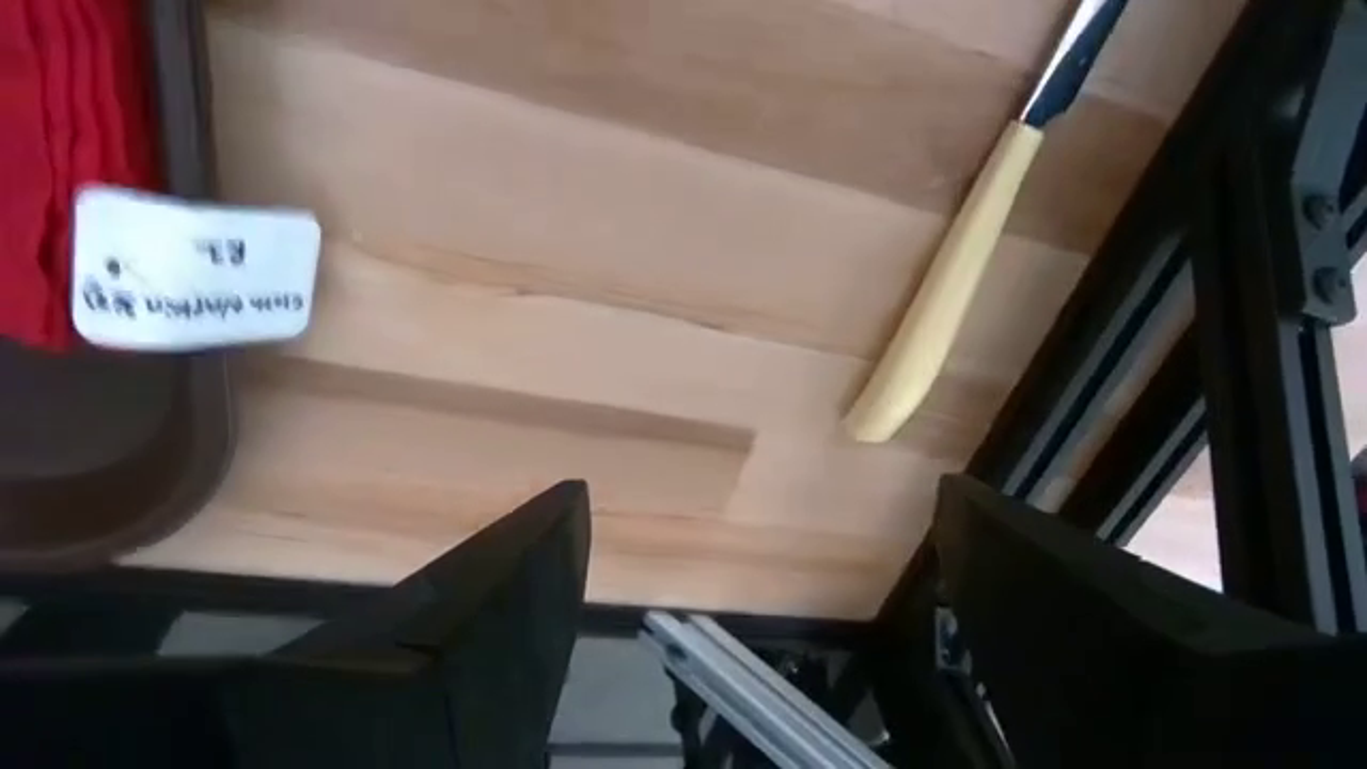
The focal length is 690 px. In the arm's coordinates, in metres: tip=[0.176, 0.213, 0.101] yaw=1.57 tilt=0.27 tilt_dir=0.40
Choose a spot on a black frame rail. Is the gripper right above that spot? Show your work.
Black frame rail: at (1261, 321)
Spot straight below the gripper: (685, 224)
Error right in the image ≈ 0.144 m
Error up in the image ≈ -0.010 m
Image right, in the arm's axes = (cos(yaw), sin(yaw)) = (cos(1.57), sin(1.57)) = (0.001, 1.000)
Image up, in the arm's axes = (-sin(yaw), cos(yaw)) = (-1.000, 0.001)
Move = error right × image right + error up × image up = 0.144 × (0.001, 1.000) + (-0.010) × (-1.000, 0.001) = (0.010, 0.144) m
Goal = tip + move = (0.176, 0.213) + (0.010, 0.144) = (0.186, 0.357) m
Length of the move = √(0.010² + 0.144²) = 0.144 m
Lined up (within 0.02 m)? 0.144 ≥ 0.02, so no
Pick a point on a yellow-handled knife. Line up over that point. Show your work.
Yellow-handled knife: at (938, 321)
Spot straight below the gripper: (685, 224)
Error right in the image ≈ 0.082 m
Error up in the image ≈ -0.033 m
Image right, in the arm's axes = (cos(yaw), sin(yaw)) = (cos(1.57), sin(1.57)) = (0.001, 1.000)
Image up, in the arm's axes = (-sin(yaw), cos(yaw)) = (-1.000, 0.001)
Move = error right × image right + error up × image up = 0.082 × (0.001, 1.000) + (-0.033) × (-1.000, 0.001) = (0.033, 0.082) m
Goal = tip + move = (0.176, 0.213) + (0.033, 0.082) = (0.209, 0.295) m
Length of the move = √(0.033² + 0.082²) = 0.088 m
Lined up before moving (within 0.02 m)? 0.088 ≥ 0.02, so no
